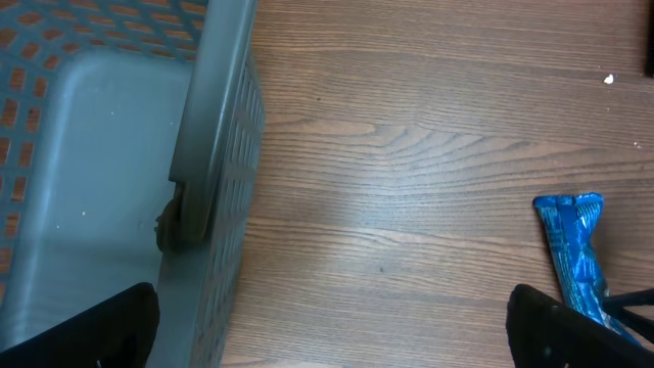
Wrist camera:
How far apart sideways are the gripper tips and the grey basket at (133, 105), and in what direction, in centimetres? Roughly 23.1cm left.
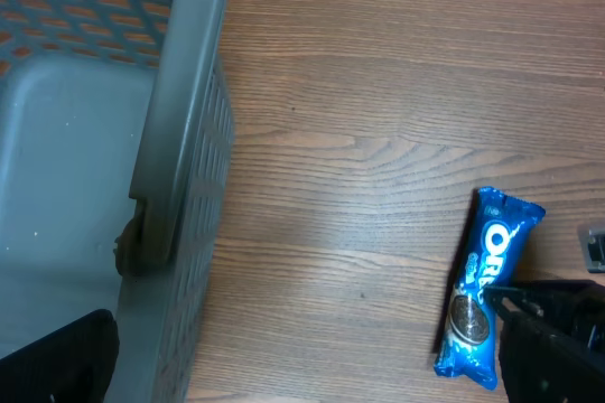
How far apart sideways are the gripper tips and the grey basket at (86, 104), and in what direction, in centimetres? Roughly 23.5cm left.
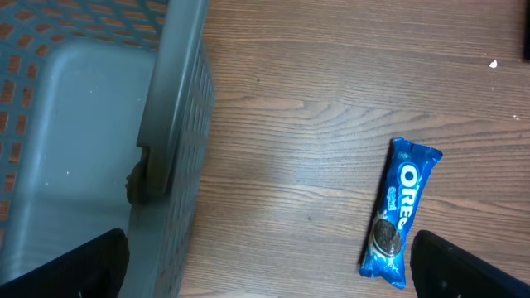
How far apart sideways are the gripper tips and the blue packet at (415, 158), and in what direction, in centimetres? Roughly 20.2cm right.
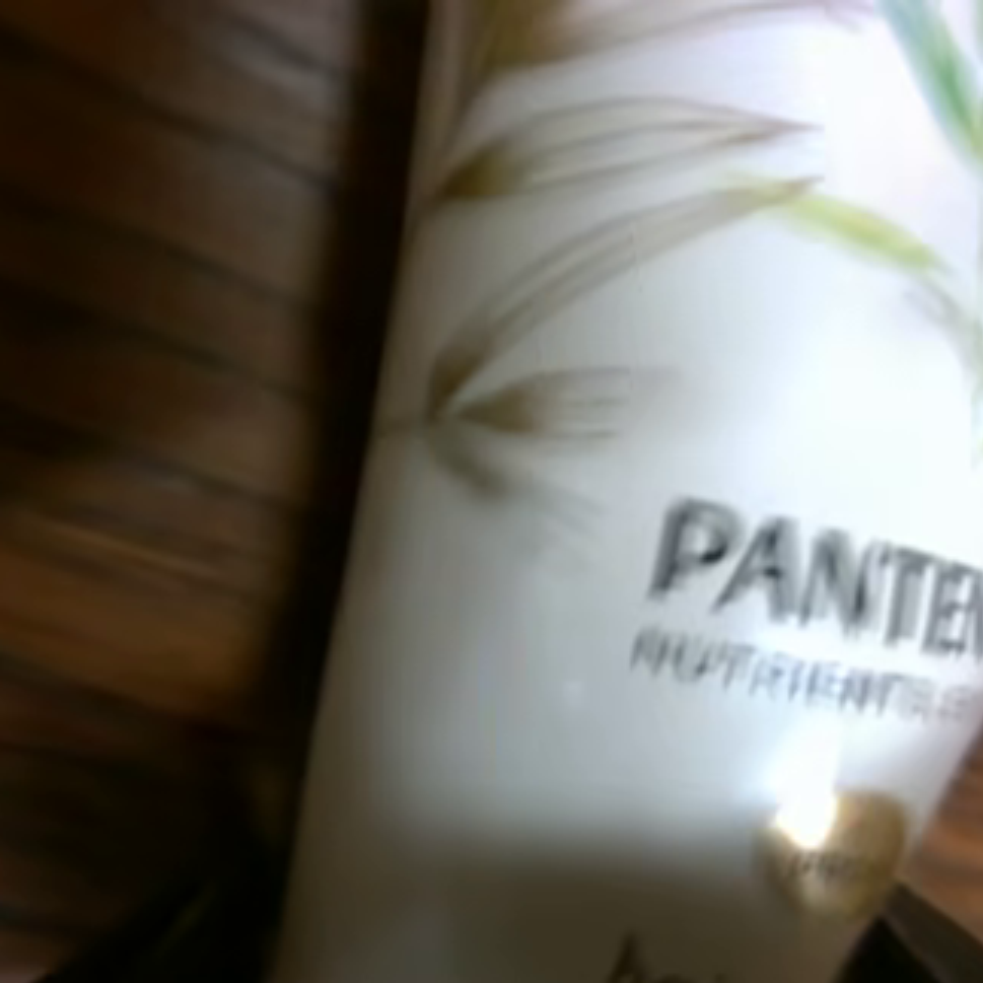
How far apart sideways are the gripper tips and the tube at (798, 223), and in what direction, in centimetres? Roughly 1.7cm right.
